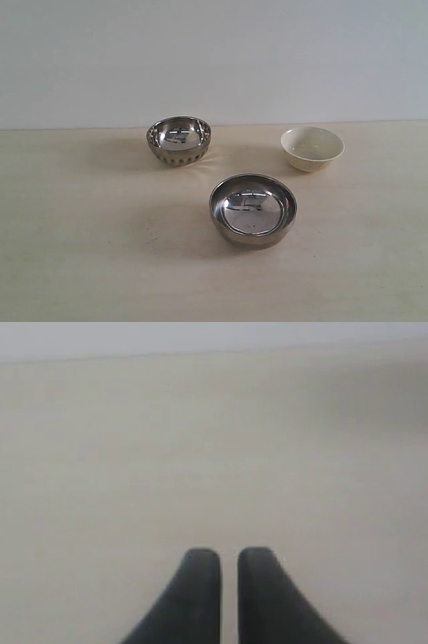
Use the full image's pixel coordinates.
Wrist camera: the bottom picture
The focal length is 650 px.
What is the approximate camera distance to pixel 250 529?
424 millimetres

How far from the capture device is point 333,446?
499mm

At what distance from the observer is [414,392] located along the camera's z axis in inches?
22.06

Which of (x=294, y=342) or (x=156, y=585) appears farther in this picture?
(x=294, y=342)

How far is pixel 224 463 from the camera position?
49.3 cm

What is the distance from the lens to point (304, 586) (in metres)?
0.377

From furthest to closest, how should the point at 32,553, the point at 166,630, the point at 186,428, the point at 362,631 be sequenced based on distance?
the point at 186,428 → the point at 32,553 → the point at 362,631 → the point at 166,630

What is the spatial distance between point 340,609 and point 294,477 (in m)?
0.132

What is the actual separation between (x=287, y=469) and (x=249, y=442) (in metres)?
0.050

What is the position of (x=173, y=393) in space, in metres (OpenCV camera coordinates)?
(-0.038, -0.082, 0.597)

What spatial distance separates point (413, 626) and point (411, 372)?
31.3 cm

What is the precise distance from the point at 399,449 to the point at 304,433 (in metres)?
0.076

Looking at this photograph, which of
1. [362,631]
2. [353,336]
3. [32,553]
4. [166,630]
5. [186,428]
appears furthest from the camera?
[353,336]

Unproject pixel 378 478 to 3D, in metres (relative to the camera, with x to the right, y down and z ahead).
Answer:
(0.117, -0.003, 0.459)

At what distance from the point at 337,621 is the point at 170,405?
28.6cm

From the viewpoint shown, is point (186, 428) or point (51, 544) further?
point (186, 428)

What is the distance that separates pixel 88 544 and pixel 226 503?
9.7cm

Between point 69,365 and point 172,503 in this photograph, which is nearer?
point 172,503

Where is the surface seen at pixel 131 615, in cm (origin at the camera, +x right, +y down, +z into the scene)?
(-4.6, 7.4, 37.1)

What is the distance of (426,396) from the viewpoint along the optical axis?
21.73 inches

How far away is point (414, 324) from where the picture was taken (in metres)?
0.639

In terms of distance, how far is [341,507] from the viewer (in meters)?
0.436

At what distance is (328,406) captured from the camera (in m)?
0.553
